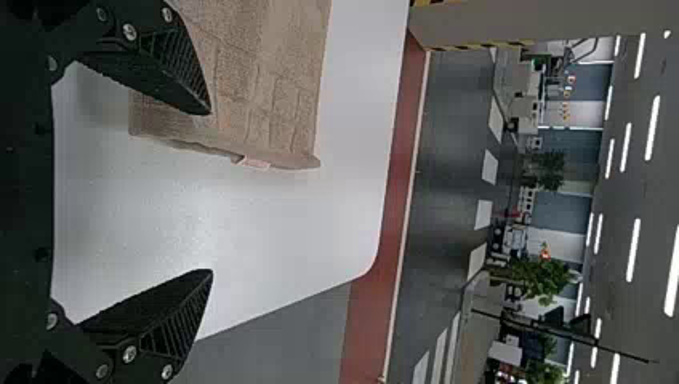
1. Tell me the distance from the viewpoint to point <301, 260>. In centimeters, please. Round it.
34 centimetres
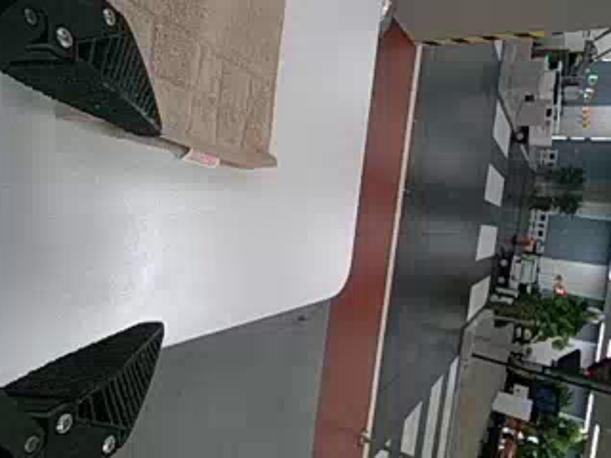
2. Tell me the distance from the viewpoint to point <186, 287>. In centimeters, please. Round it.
30 centimetres
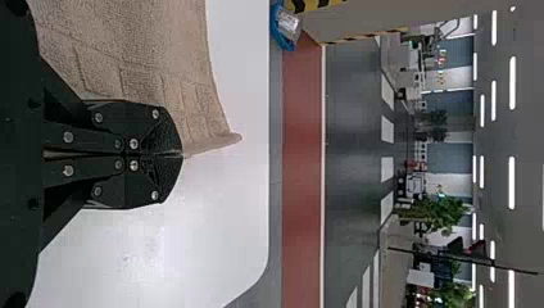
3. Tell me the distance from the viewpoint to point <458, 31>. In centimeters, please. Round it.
1227 centimetres
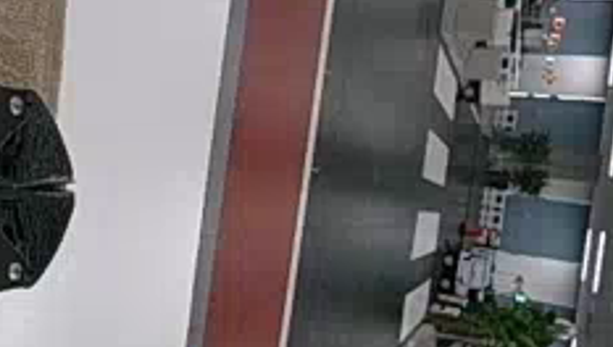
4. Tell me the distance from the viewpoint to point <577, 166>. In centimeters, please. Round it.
1411 centimetres
